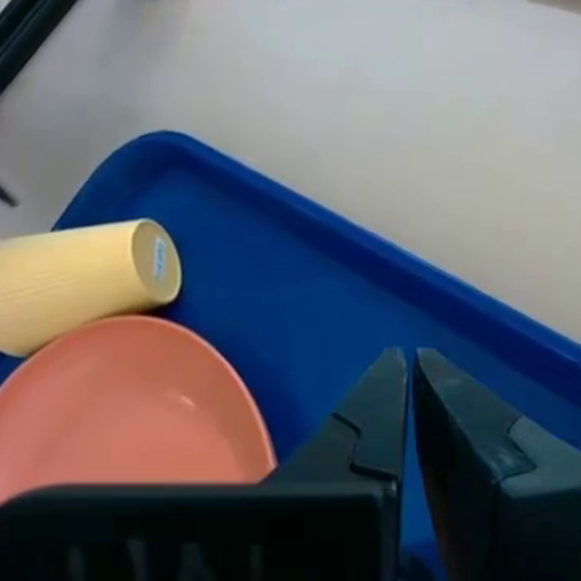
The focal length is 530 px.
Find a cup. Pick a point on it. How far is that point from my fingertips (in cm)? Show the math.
Where the fingertips would meet: at (419, 377), depth ≈ 10.9 cm
Cup: at (50, 281), depth ≈ 31.1 cm
Forward = object depth − fingertip depth = 31.1 − 10.9 = 20.2 cm
Right of the fingertips ≈ -20.0 cm
Down from the fingertips ≈ -2.2 cm
Straight-line distance = √(forward² + right² + down²) = √(20.2² + (-20.0)² + (-2.2)²) = 28.5 cm
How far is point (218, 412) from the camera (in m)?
0.303
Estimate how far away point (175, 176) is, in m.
0.389
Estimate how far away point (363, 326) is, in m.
0.304
